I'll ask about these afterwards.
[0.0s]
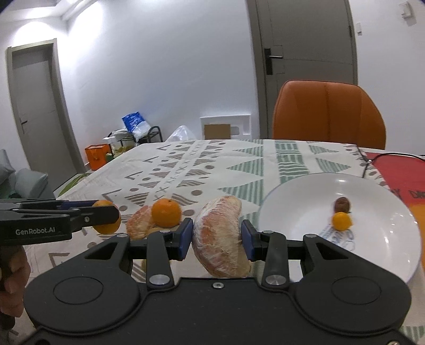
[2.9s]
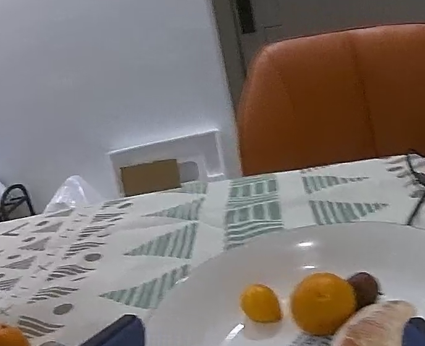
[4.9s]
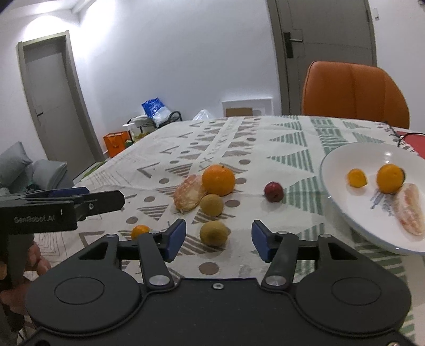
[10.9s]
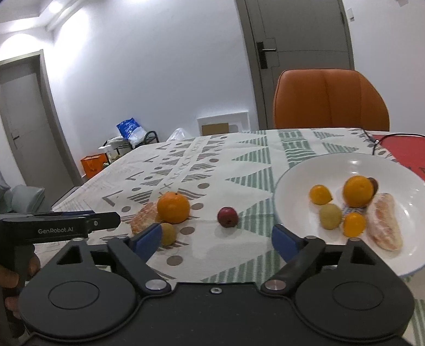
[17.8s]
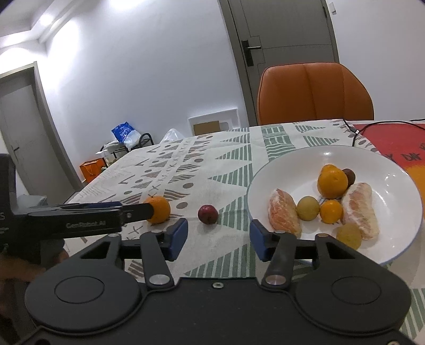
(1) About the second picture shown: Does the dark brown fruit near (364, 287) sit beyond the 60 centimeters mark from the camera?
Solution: No.
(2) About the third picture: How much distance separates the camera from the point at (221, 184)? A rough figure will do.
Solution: Roughly 24 centimeters from the viewpoint.
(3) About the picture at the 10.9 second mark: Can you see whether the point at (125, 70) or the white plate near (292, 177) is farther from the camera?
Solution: The point at (125, 70) sits farther back.
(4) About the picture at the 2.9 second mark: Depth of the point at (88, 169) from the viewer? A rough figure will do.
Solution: Somewhere near 191 centimeters.
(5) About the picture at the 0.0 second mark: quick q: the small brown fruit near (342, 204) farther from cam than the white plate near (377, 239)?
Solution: Yes.
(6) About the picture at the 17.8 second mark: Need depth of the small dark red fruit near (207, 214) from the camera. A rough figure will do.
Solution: The small dark red fruit near (207, 214) sits about 23 centimeters away.
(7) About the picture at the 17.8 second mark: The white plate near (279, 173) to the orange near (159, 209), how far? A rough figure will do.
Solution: It comes to 16 centimeters.
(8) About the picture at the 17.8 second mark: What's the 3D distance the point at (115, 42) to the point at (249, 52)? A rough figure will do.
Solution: Around 132 centimeters.
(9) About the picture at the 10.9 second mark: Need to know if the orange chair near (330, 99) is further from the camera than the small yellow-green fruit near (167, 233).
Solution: Yes.
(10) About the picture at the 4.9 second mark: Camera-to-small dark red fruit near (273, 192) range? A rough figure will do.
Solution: Around 22 centimeters.
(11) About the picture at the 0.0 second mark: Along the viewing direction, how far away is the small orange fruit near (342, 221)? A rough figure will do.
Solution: Close to 20 centimeters.
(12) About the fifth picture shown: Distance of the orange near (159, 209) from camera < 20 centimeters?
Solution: No.
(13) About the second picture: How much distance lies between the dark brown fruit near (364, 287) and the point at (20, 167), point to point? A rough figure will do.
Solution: About 196 centimeters apart.
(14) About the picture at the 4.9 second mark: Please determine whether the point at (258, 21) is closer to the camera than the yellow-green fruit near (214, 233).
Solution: No.
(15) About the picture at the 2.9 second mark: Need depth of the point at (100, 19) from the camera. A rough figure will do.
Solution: Roughly 171 centimeters.
